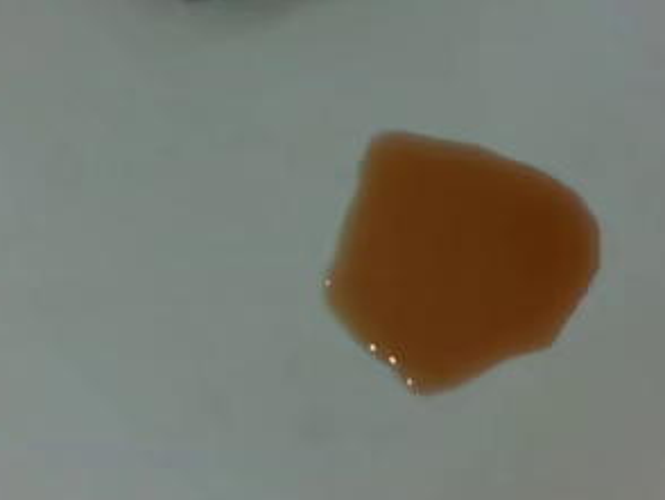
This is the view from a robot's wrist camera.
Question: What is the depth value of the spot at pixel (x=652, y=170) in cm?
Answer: 25.3 cm

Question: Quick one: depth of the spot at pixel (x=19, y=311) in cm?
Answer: 23.6 cm

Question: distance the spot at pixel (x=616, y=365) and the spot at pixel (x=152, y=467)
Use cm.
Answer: 8.1 cm

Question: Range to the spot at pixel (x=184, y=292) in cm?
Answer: 23.8 cm

